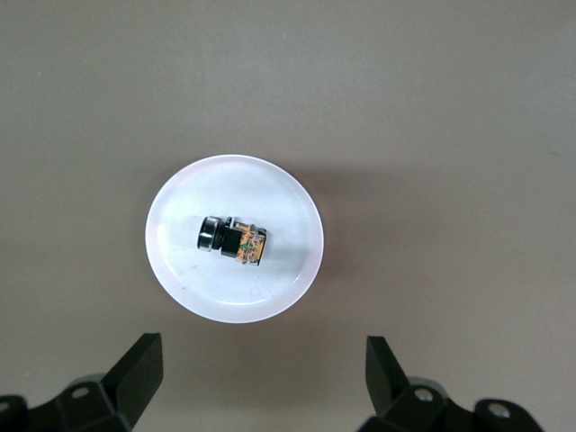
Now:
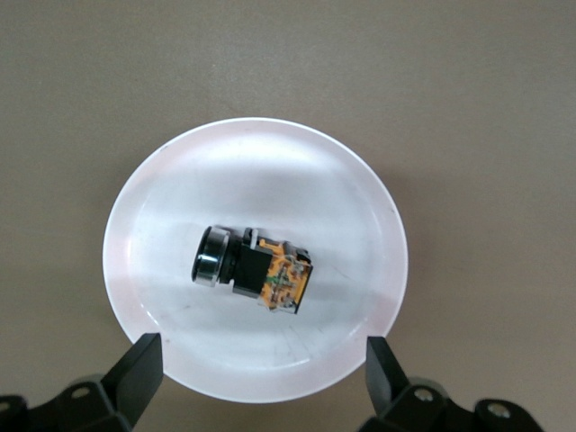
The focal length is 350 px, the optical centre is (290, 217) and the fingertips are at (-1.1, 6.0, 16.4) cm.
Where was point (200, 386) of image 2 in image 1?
[205, 314]
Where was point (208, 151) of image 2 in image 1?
[203, 173]
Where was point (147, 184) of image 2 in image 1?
[169, 193]
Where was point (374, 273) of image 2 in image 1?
[306, 242]
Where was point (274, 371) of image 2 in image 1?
[249, 305]
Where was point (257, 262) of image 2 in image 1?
[234, 236]
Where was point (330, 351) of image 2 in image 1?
[283, 292]
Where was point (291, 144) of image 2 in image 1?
[252, 168]
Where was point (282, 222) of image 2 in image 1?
[249, 213]
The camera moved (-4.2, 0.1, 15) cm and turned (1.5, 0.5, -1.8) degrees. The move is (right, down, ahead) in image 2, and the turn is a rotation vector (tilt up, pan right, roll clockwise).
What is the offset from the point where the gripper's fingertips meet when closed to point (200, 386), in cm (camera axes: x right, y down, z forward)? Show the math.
In image 1: (205, 314)
Lens distortion: small
Corrected for the turn = (205, 314) rotated by (-1.5, -0.5, 1.8) degrees = (198, 321)
Shift in y = 321 - 386 = -65 px
Pixels from centre = 321 - 217 = 104 px
Depth = (focal length × move down - pixels from centre × move ahead) / shift = (350 × 0.1 - 104 × 15) / (-65) = (35 - 1560) / (-65) = -1525 / (-65) = 23.5 cm
Right of the camera = (x - centre x) × depth / focal length = (200 - 290) × 23.5 / 350 = -6.0 cm
Down from the camera = (y - centre y) × depth / focal length = (386 - 217) × 23.5 / 350 = 11.3 cm
From the fingertips = (right, down, depth) - fingertips = (-6.0, 11.3, 23.5) - (-1.1, 6.0, 16.4) = (-4.9, 5.3, 7.1) cm
Between the fingers? no
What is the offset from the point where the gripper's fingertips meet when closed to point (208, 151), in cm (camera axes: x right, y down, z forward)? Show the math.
In image 1: (203, 173)
Lens distortion: small
Corrected for the turn = (203, 173) rotated by (-1.5, -0.5, 1.8) degrees = (201, 179)
Shift in y = 179 - 151 = 28 px
Pixels from centre = 179 - 217 = -38 px
Depth = (focal length × move down - pixels from centre × move ahead) / shift = (350 × 0.1 - (-38) × 15) / 28 = (35 - (-570)) / 28 = 605 / 28 = 21.6 cm
Right of the camera = (x - centre x) × depth / focal length = (208 - 290) × 21.6 / 350 = -5.1 cm
Down from the camera = (y - centre y) × depth / focal length = (151 - 217) × 21.6 / 350 = -4.1 cm
From the fingertips = (right, down, depth) - fingertips = (-5.1, -4.1, 21.6) - (-1.1, 6.0, 16.4) = (-4.0, -10.1, 5.2) cm
Between the fingers? no
